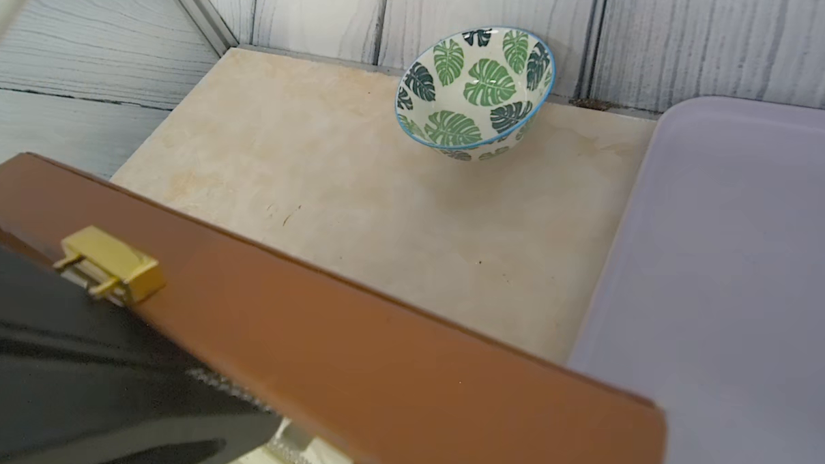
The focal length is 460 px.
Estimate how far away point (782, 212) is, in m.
0.274
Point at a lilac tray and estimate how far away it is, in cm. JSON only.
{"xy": [822, 293], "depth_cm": 24.5}
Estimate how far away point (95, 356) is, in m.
0.083
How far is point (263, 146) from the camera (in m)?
0.485
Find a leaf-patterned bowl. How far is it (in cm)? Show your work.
Location: (476, 85)
Endpoints: (417, 59), (533, 117)
Span in pixels = sqrt((533 - 417)**2 + (117 - 59)**2) = 130 px
Actual span ~ 10.7 cm
Distance from the camera = focal length * actual span / span in pixels = 460 * 10.7 / 130 = 37.9 cm
